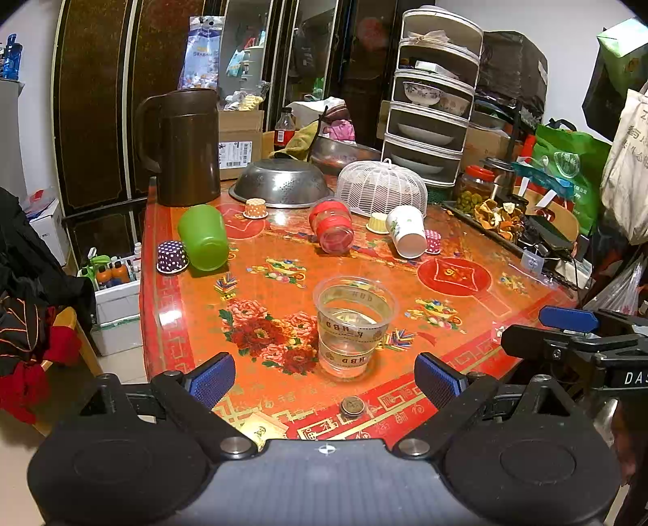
proximity winner the steel colander @ <280, 187> vs the coin @ <351, 406>: The coin
proximity winner the brown jug @ <182, 146> vs the red cup @ <333, 226>: The red cup
proximity winner the green cup @ <202, 237> vs the tiered rack @ <433, 101>: The green cup
proximity winner the orange table @ <465, 336> vs the white paper cup @ <407, 237>: The orange table
the white paper cup @ <407, 237> est. width: 0.060 m
